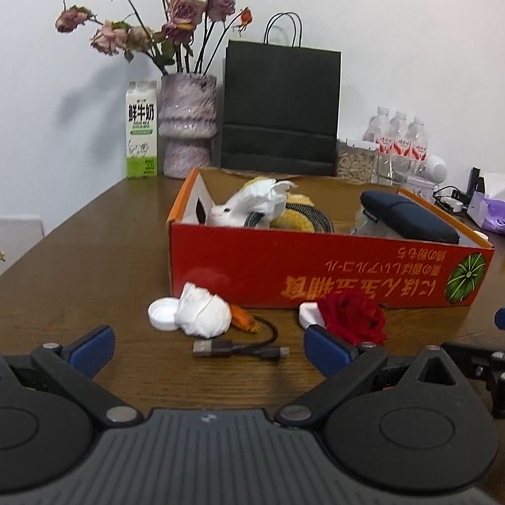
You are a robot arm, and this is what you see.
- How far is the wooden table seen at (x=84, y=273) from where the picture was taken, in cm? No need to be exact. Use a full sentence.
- Relative to the camera, the wooden table seen at (x=84, y=273) sits at a depth of 28 centimeters.
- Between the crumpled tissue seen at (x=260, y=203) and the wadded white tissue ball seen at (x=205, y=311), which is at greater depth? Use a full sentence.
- Between the crumpled tissue seen at (x=260, y=203) and the wadded white tissue ball seen at (x=205, y=311), the greater distance from the camera belongs to the crumpled tissue.
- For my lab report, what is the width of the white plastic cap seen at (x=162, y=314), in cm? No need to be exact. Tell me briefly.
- The white plastic cap seen at (x=162, y=314) measures 2 centimeters across.
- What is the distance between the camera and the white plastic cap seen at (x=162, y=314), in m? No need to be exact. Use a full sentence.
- The white plastic cap seen at (x=162, y=314) lies at roughly 0.21 meters from the camera.
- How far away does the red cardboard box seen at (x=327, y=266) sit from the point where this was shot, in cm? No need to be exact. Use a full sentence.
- The depth of the red cardboard box seen at (x=327, y=266) is 21 centimeters.
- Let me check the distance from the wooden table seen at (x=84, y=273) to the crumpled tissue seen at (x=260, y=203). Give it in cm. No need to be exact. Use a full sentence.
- As the crow flies, the wooden table seen at (x=84, y=273) to the crumpled tissue seen at (x=260, y=203) is 19 centimeters.
